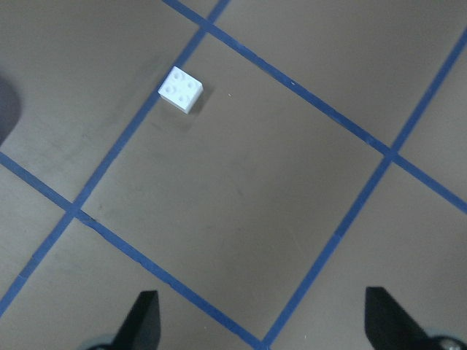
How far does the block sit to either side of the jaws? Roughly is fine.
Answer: Left: 7 cm
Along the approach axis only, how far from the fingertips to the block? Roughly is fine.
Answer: 19 cm
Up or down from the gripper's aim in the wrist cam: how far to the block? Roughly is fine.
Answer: Up: 13 cm
